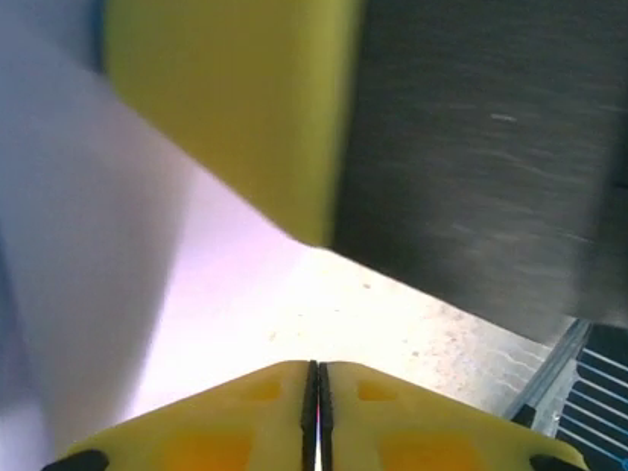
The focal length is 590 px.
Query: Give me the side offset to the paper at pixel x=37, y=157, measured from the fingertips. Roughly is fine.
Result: left by 4 centimeters
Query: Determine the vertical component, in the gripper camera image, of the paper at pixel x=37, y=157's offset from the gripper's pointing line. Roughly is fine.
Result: up by 4 centimeters
